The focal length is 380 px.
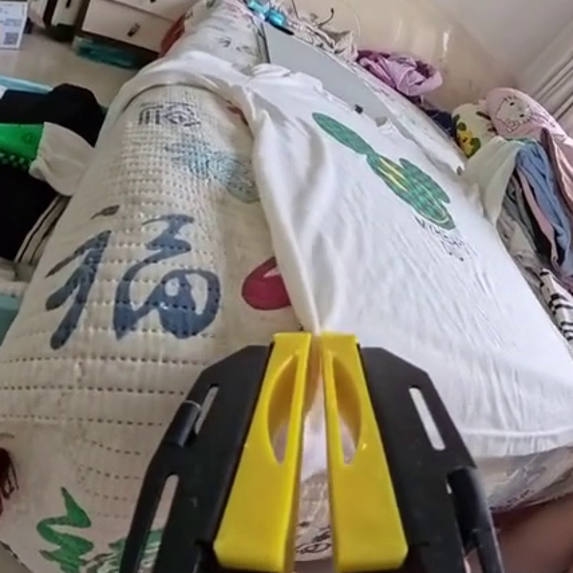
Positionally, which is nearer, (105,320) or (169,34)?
(105,320)

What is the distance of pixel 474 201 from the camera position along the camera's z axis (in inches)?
32.37

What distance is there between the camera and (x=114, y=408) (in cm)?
15.7

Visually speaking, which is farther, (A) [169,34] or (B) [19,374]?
(A) [169,34]

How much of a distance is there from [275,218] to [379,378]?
0.192 m

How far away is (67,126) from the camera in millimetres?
573

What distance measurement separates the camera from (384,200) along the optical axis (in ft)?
1.505

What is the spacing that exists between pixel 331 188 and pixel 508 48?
2.895 metres

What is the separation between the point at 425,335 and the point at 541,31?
10.407ft

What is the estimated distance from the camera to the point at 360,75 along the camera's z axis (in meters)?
1.640

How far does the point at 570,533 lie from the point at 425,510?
0.768 meters

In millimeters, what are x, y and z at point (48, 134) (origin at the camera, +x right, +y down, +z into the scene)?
(-379, -248, 511)

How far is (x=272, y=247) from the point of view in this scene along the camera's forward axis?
0.265 metres

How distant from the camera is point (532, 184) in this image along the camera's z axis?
864 mm

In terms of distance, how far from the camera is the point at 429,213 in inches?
20.87

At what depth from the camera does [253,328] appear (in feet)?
0.667

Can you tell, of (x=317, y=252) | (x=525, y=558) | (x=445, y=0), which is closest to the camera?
(x=317, y=252)

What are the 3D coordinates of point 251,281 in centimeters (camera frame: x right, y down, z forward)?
(-2.1, -0.3, 22.6)

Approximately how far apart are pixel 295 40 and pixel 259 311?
1575mm

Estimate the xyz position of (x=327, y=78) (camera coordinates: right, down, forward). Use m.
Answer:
(0.110, -0.612, 1.013)

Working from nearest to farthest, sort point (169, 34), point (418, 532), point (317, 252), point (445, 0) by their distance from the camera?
point (418, 532)
point (317, 252)
point (169, 34)
point (445, 0)

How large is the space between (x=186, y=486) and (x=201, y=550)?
15mm

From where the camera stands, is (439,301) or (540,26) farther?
(540,26)
